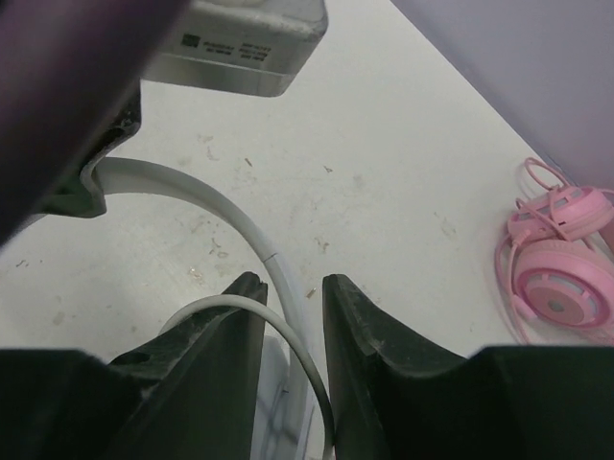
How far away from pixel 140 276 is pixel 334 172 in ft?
0.79

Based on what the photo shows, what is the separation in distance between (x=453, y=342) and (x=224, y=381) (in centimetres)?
40.7

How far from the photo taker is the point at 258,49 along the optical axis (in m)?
0.09

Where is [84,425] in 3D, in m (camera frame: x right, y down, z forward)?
(-0.021, 0.018, 0.038)

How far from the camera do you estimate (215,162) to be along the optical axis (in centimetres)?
45.3

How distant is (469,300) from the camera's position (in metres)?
0.47

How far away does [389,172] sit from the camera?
1.665 ft

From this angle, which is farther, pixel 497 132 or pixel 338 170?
pixel 497 132

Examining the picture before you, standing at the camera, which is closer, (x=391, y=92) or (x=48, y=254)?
(x=48, y=254)

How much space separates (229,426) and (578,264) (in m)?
0.42

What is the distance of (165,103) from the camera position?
464 mm

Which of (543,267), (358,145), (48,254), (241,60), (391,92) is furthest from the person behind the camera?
(391,92)

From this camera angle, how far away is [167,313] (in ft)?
1.26

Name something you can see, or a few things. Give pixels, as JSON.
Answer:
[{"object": "thin white cable", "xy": [281, 327]}]

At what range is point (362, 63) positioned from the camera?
0.56 metres

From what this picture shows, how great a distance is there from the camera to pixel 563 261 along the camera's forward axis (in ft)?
1.36

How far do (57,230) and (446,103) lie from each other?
0.50 meters

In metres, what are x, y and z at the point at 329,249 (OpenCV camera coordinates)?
(0.024, 0.021, 0.450)
